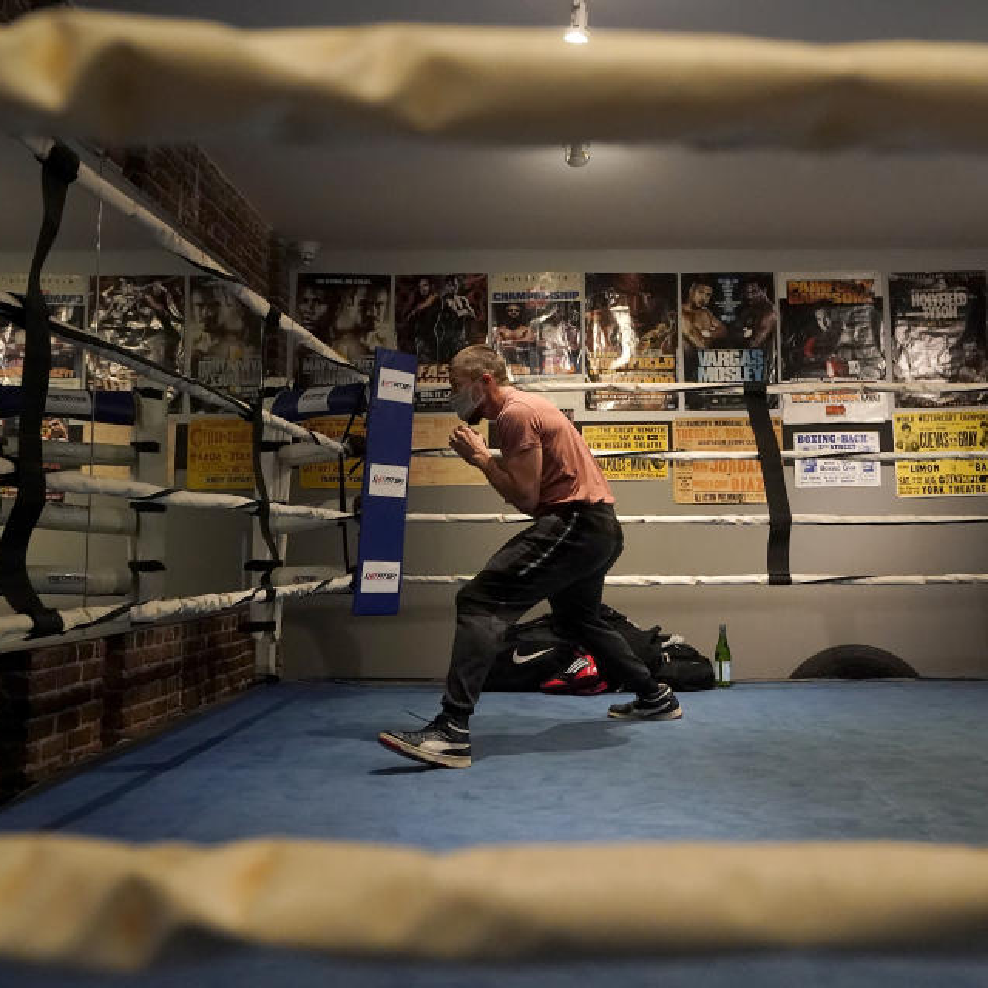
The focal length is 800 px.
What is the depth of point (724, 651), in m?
3.522
